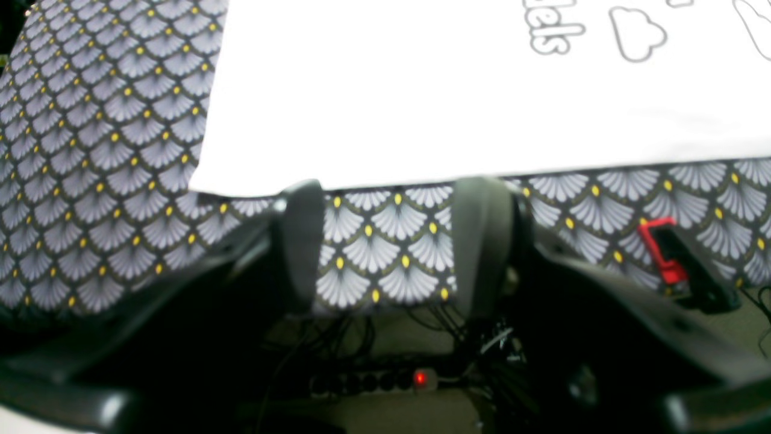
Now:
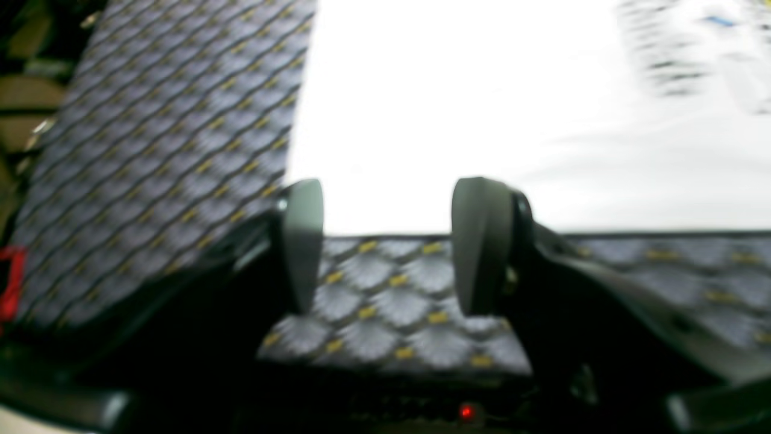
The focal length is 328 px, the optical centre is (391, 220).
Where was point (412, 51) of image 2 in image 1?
[323, 15]
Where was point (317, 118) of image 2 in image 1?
[233, 82]
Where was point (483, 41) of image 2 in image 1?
[388, 5]
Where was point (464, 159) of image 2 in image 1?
[370, 113]
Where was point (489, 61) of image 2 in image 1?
[393, 23]
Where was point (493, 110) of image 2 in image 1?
[396, 68]
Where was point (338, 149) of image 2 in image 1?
[255, 110]
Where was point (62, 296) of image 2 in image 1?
out of view
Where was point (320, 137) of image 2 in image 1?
[236, 99]
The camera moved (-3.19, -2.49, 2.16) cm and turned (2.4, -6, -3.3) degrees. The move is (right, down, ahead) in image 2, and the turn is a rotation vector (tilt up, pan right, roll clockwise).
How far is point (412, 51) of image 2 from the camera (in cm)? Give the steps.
Same point in image 1: (323, 15)
Lens distortion: small
Corrected for the turn = (323, 15) rotated by (-2.4, 6, 3.3) degrees = (370, 34)
Disparity in x = 370 - 412 = -42 px
Pixels from centre = 370 - 391 = -21 px
Depth = (focal length * move right - pixels from centre * move ahead) / disparity = (328 * (-3.19) - (-21) * 2.16) / (-42) = (-1046.32 - (-45.36)) / (-42) = -1000.96 / (-42) = 23.8 cm
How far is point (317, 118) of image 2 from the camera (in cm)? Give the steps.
Same point in image 1: (233, 82)
Lens distortion: small
Corrected for the turn = (233, 82) rotated by (-2.4, 6, 3.3) degrees = (283, 96)
Disparity in x = 283 - 317 = -34 px
Pixels from centre = 283 - 391 = -108 px
Depth = (focal length * move right - pixels from centre * move ahead) / disparity = (328 * (-3.19) - (-108) * 2.16) / (-34) = (-1046.32 - (-233.28)) / (-34) = -813.04 / (-34) = 23.9 cm
